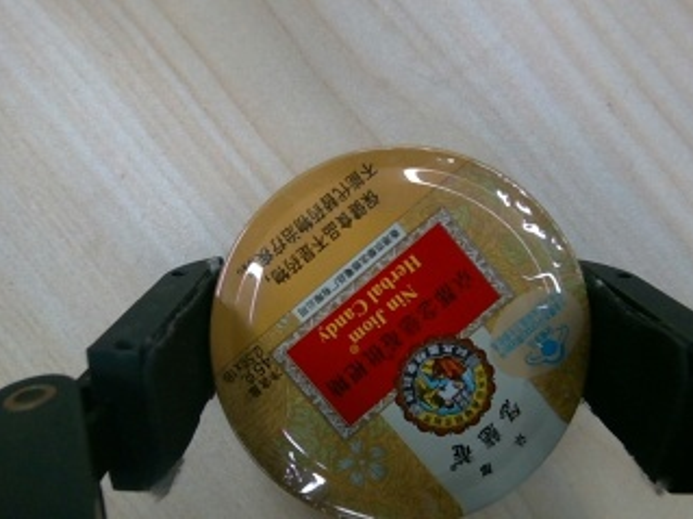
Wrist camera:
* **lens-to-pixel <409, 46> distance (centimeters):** 10.7
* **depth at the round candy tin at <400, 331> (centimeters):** 7.6
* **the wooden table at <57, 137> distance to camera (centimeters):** 10.6
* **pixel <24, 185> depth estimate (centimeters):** 10.7
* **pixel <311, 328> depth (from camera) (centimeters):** 7.6
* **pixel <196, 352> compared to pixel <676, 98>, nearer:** pixel <196, 352>
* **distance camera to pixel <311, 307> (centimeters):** 7.6
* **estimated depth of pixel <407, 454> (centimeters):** 7.6
